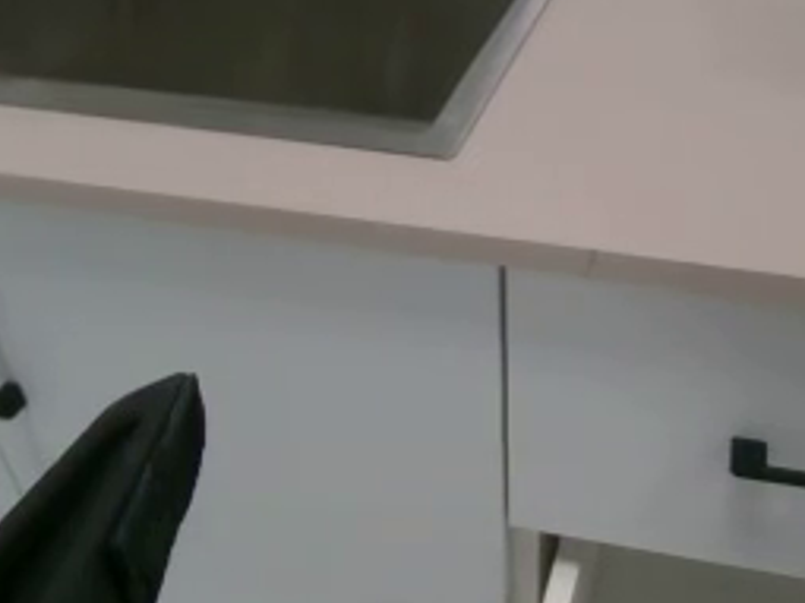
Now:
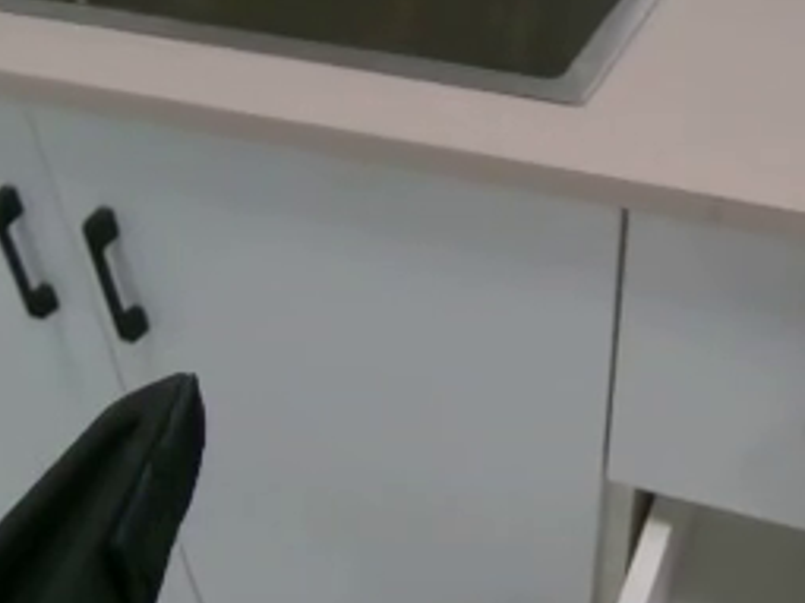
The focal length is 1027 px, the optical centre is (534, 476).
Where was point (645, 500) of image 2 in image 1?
[550, 542]
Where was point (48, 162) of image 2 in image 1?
out of view
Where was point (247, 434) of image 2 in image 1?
hidden
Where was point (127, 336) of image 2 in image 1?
[3, 413]
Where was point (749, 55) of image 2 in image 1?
[619, 94]
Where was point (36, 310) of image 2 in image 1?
out of view
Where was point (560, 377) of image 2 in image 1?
[453, 429]
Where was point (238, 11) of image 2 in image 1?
[105, 57]
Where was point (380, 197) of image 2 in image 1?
[252, 263]
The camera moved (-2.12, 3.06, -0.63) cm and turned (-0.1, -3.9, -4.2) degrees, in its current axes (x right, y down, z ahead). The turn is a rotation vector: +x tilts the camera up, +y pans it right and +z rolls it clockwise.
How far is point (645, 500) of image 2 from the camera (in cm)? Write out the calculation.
Same point in image 1: (550, 542)
Lens distortion: small
Corrected for the turn = (550, 542) rotated by (0.1, 3.9, 4.2) degrees = (615, 544)
Shift in y = 544 - 500 = 44 px
Pixels from centre = 544 - 476 = 68 px
Depth = (focal length * move down - pixels from centre * move ahead) / shift = (1027 * 3.06 - 68 * (-0.63)) / 44 = (3142.62 - (-42.84)) / 44 = 3185.46 / 44 = 72.4 cm
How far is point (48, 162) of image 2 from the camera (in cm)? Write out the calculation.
Same point in image 1: out of view, so can't triangulate
Depth by eye: about 65.4 cm
